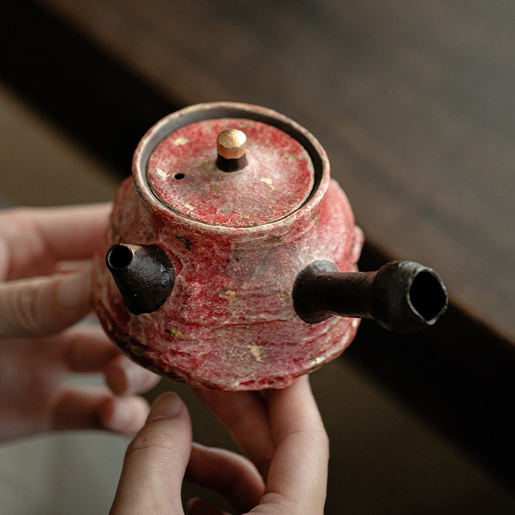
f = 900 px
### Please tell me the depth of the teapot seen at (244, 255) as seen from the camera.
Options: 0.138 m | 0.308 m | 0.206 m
0.308 m

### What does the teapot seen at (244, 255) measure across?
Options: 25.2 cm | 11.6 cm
11.6 cm

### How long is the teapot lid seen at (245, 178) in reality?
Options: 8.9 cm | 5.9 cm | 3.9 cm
5.9 cm

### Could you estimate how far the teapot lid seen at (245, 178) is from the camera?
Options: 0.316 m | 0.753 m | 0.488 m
0.316 m

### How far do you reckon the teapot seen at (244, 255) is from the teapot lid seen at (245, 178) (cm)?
2.8 cm.

